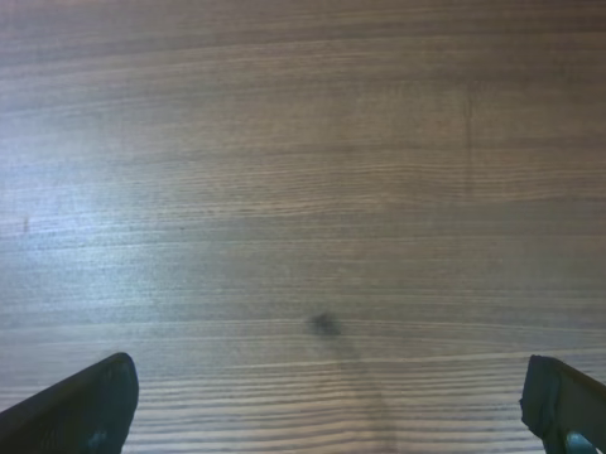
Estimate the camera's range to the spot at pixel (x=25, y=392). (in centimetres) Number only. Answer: 35.1
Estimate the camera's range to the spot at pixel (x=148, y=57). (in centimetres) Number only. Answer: 37.1
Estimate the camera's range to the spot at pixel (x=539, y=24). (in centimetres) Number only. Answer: 33.1
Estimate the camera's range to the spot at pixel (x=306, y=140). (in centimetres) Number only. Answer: 34.5
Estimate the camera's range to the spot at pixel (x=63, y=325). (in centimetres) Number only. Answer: 35.4
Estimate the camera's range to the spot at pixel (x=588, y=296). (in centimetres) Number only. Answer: 30.3
